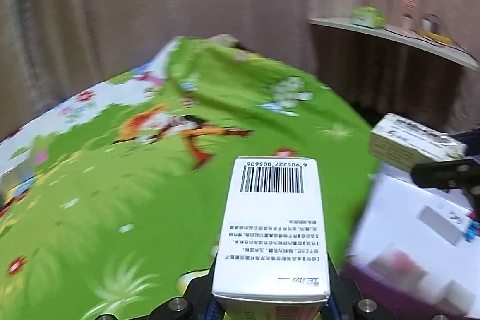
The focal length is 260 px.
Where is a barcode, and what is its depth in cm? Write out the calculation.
Position in the image: (272, 179)
Edges: (242, 178), (302, 180)
Size in the image = sqrt((302 - 242)^2 + (180 - 178)^2) = 60 px
Real size: about 2.6 cm
Depth = focal length * real size / size in the image = 260 * 2.6 / 60 = 11.3 cm
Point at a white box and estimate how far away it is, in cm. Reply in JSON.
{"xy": [420, 234], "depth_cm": 35.6}
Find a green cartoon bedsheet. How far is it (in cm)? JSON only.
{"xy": [110, 193], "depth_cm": 28.6}
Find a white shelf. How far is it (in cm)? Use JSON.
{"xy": [395, 35], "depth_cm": 73.3}
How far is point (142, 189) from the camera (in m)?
0.290
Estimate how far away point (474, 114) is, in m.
1.086
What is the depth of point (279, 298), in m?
0.077
